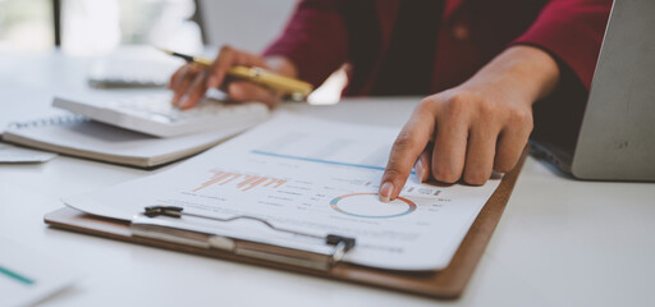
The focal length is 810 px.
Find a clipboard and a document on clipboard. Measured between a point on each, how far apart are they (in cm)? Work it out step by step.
Clipboard: at (339, 273), depth ≈ 37.8 cm
Document on clipboard: at (297, 198), depth ≈ 45.5 cm
Difference in the image plane ≈ 3.8 cm
Depth difference = 45.5 − 37.8 = 7.7 cm
Total distance = √(difference in the image plane² + depth difference²) = √(3.8² + 7.7²) = 8.6 cm
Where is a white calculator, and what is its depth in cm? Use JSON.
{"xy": [163, 113], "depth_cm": 64.3}
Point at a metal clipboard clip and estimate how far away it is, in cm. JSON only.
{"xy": [238, 242], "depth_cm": 39.6}
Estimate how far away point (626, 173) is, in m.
0.543
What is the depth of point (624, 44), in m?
0.513
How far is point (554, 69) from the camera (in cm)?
59.5
